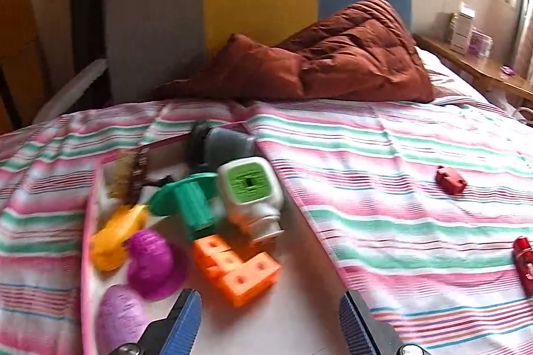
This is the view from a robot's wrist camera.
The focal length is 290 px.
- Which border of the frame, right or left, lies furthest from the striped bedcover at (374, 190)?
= left
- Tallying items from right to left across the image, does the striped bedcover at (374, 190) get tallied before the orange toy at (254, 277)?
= yes
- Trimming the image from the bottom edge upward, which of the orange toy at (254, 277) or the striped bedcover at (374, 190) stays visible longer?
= the striped bedcover
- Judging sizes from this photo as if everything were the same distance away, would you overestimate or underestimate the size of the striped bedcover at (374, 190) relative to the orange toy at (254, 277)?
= underestimate
